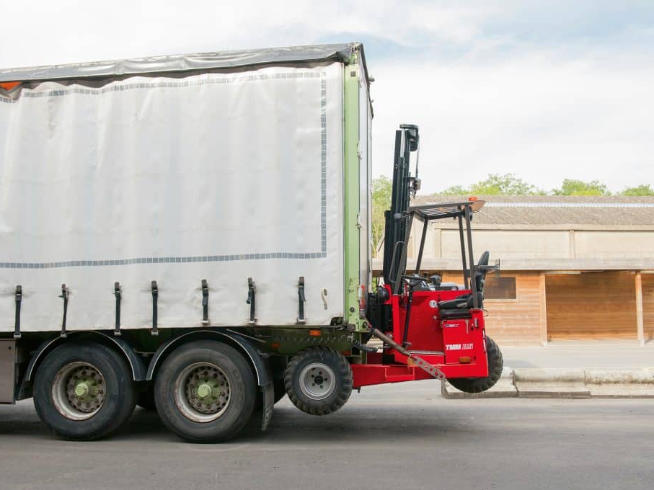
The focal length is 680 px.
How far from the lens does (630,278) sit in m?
26.2

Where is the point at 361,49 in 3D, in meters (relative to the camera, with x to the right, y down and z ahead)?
(0.39, -2.18, 7.55)

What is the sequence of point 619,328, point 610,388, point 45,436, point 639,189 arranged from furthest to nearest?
point 639,189, point 619,328, point 610,388, point 45,436

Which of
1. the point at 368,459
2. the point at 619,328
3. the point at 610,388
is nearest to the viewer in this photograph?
the point at 368,459

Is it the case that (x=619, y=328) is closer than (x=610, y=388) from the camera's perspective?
No

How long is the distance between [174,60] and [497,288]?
57.4 feet

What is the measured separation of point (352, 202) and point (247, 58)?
1.98 m

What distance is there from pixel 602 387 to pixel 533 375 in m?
1.10

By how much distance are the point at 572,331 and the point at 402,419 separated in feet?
62.6

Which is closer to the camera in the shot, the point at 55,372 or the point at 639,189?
the point at 55,372

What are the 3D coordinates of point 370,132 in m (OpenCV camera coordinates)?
(0.58, -1.50, 9.06)

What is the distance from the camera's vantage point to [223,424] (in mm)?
7247

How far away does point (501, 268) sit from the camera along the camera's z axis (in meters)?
22.5

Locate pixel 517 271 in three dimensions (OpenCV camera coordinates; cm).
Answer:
(639, 88, 2280)

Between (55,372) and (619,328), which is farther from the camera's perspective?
(619,328)

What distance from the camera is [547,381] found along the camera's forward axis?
428 inches

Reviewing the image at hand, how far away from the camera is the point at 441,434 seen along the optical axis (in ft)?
26.0

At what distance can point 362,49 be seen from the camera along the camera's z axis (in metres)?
7.57

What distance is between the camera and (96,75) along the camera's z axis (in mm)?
7654

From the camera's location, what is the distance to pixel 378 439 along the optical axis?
300 inches

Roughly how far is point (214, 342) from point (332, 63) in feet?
10.9

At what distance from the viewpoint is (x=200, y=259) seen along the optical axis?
7.36 meters

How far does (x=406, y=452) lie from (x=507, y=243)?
28.8 m
